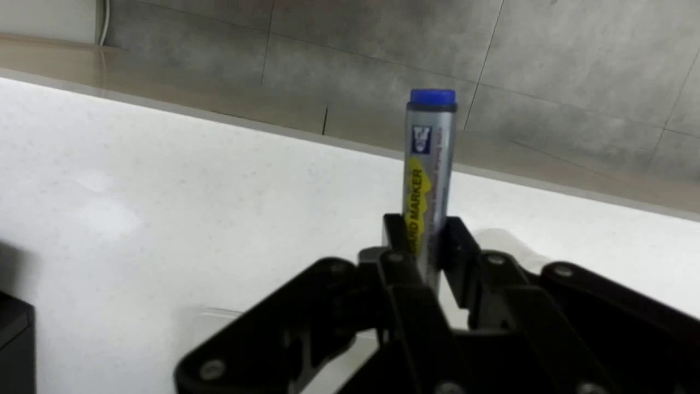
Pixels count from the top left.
A string stretched from the surface at column 462, row 21 to the surface at column 503, row 87 would measure 22.6 centimetres.
The distance from the camera to the surface at column 298, row 20 is 108.8 centimetres.
Comparing the surface at column 123, row 127 and the surface at column 546, row 97, the more distant object is the surface at column 546, row 97.
The surface at column 379, row 217 appears at a camera distance of 32.4 centimetres.
The distance from the camera to the surface at column 462, row 21 comes out to 110.9 centimetres.
